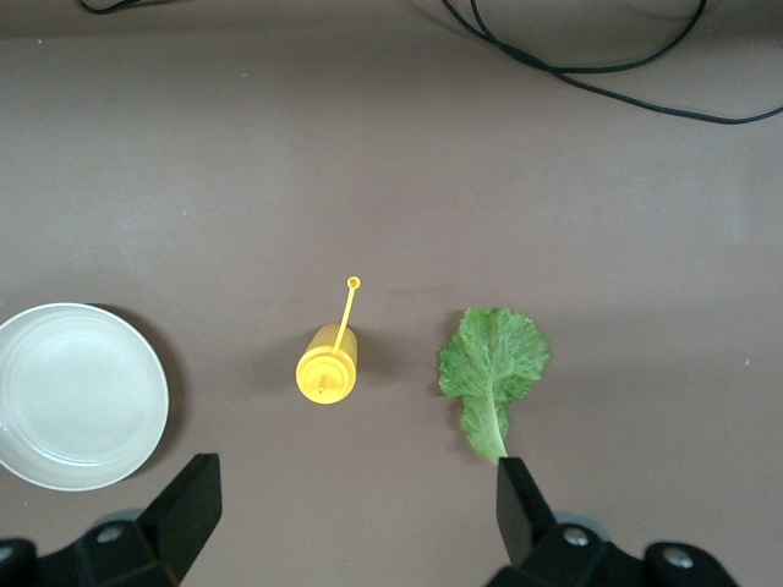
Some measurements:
Moving a pointer rightward across the image, is the green lettuce leaf reached after the yellow squeeze bottle at pixel [327, 363]?
[A] no
[B] yes
[B] yes
From the camera's view, to which side is the green lettuce leaf displaced from the gripper, right or left?
[A] left
[B] right
[B] right
